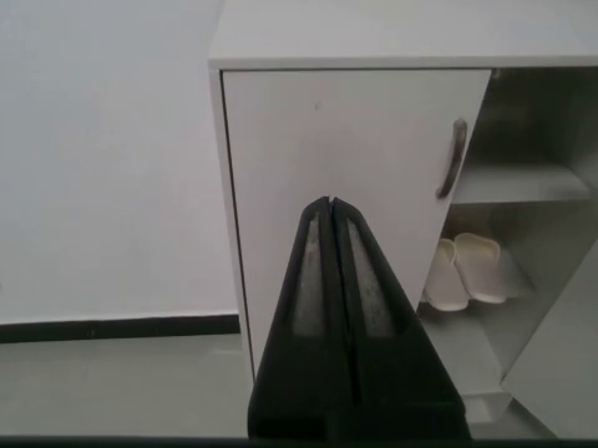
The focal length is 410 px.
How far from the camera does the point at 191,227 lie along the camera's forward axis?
0.790 m

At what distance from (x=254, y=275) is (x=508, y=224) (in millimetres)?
540

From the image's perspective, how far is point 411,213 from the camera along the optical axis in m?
0.456

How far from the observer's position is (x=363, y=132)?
38.2cm

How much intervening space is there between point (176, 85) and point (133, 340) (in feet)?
2.117

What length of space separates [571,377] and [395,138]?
0.538 m

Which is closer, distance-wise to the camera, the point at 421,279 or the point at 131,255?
the point at 421,279

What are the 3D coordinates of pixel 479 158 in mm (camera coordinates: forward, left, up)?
(624, -276, 100)

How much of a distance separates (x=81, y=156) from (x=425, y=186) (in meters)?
0.560

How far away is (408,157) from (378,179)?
0.120 ft

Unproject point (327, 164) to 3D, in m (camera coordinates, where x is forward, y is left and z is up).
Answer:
(0.400, -0.027, 0.058)

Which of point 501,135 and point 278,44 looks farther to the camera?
point 501,135

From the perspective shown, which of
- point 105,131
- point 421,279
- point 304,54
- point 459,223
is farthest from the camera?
point 459,223

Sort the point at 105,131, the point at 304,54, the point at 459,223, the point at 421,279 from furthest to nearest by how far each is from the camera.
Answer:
the point at 459,223 → the point at 105,131 → the point at 421,279 → the point at 304,54

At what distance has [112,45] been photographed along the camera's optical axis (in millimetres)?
578

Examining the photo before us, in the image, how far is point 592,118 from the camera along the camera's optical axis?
56.1 centimetres

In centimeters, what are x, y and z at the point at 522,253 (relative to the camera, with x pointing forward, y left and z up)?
(72.9, -40.2, -5.3)

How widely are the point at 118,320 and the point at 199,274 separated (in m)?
0.243

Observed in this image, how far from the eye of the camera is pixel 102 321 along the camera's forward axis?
935mm

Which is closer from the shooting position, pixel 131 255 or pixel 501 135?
pixel 501 135

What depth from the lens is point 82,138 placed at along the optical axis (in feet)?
2.164

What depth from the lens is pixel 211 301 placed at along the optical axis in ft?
3.065

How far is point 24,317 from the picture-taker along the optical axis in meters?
0.920
